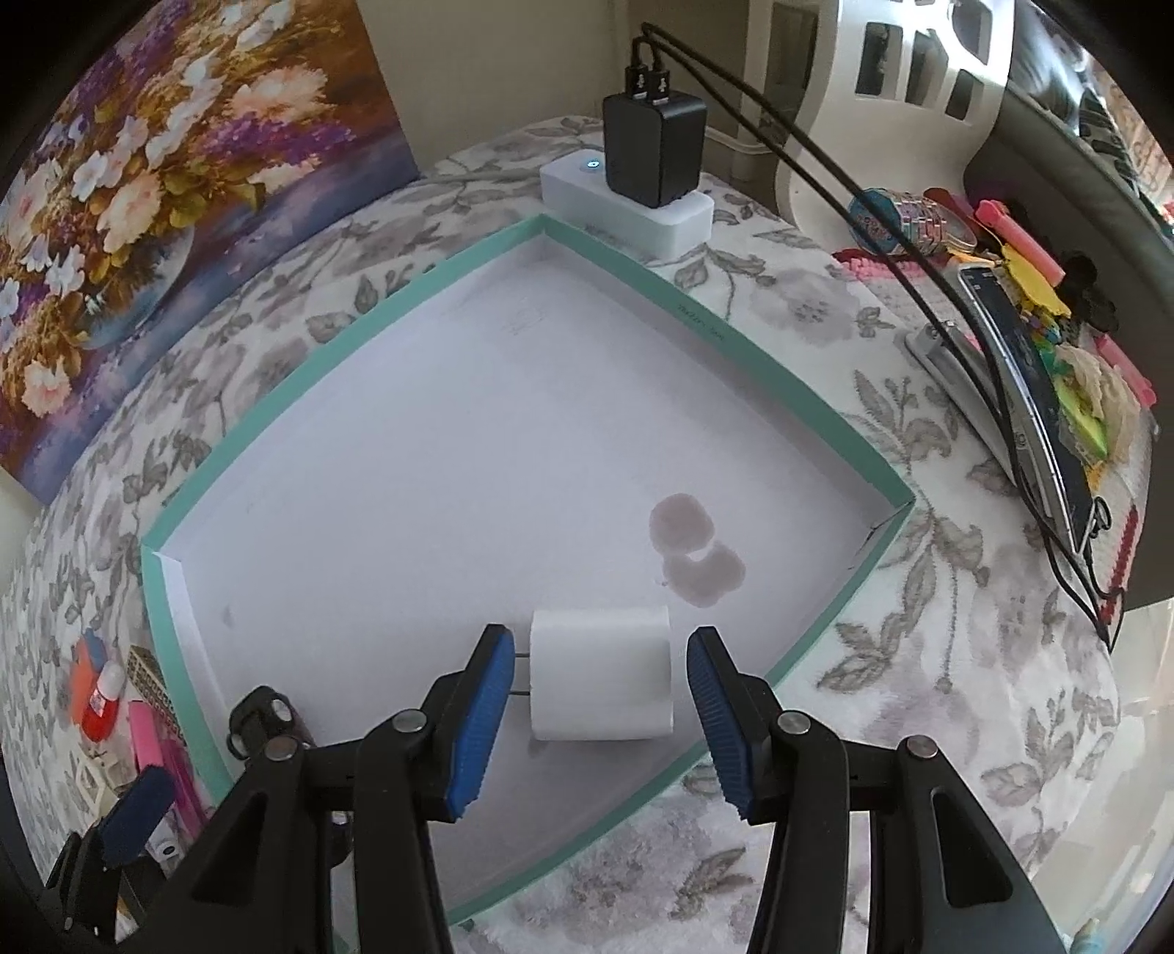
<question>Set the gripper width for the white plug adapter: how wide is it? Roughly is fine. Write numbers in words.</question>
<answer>four centimetres</answer>
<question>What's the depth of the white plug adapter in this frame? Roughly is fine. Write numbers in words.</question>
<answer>thirteen centimetres</answer>
